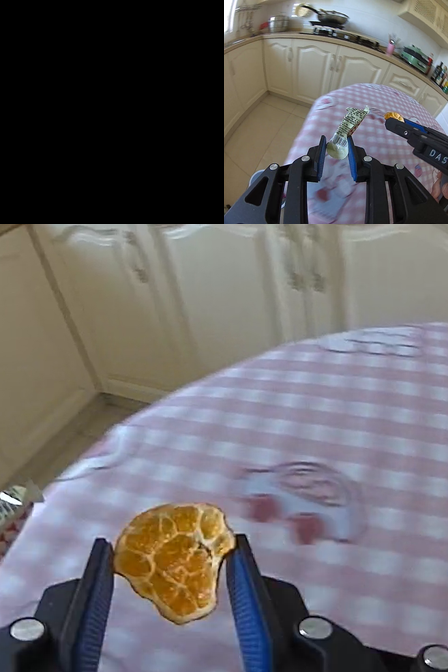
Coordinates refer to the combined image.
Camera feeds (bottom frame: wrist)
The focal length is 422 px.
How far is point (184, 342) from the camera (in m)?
1.071
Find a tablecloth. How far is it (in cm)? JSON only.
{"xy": [436, 466], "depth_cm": 18.7}
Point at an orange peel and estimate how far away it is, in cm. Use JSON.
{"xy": [174, 568], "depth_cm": 11.7}
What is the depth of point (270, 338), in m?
0.893
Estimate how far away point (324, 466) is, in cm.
21.1
